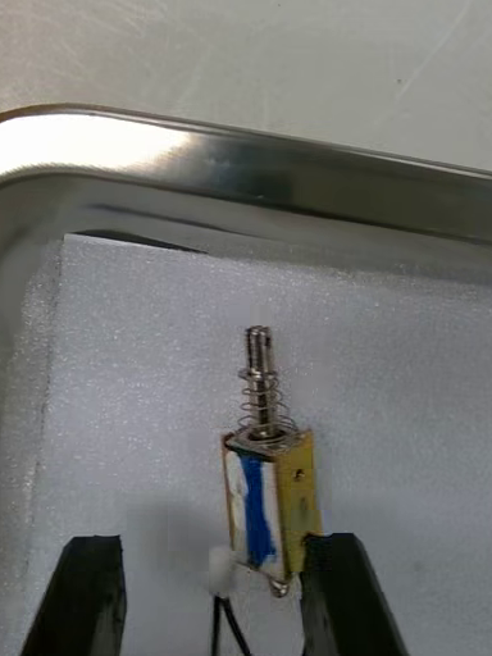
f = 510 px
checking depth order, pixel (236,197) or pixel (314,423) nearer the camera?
pixel (236,197)
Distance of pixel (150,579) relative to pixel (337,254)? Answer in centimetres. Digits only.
9.2
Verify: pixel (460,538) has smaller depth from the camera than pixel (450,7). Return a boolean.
False
